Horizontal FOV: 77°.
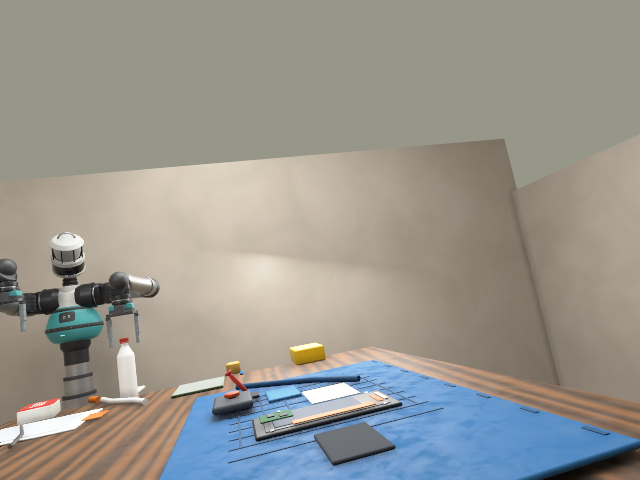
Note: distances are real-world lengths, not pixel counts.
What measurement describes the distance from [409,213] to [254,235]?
1.026 meters

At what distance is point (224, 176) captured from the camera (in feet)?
8.092

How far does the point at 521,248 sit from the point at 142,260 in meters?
2.454

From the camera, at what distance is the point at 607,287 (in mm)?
2246

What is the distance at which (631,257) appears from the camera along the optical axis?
2.091 metres

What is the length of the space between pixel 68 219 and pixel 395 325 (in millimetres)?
1988

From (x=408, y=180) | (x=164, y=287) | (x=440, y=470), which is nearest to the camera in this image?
(x=440, y=470)

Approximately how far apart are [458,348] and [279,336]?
1144 millimetres

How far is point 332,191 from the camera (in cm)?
259.4

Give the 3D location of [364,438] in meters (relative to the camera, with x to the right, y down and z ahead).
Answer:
(0.065, 0.290, 0.591)

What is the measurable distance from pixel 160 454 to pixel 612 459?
71.2 centimetres

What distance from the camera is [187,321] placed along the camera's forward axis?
227.1cm

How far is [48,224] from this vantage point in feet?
7.266

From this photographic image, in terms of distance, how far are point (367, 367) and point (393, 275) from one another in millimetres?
1429

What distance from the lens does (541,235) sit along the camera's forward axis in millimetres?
2660

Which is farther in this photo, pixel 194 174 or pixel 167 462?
pixel 194 174

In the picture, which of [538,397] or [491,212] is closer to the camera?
[538,397]

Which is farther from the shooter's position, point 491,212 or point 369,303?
point 491,212

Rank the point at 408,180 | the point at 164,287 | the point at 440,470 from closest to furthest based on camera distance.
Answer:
the point at 440,470 → the point at 164,287 → the point at 408,180

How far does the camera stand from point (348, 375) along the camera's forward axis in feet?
3.676

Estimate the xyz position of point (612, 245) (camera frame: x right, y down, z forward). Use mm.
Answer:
(1578, 30, 2185)

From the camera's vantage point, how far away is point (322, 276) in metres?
2.478

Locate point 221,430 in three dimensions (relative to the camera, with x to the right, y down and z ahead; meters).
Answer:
(-0.192, 0.371, 0.788)
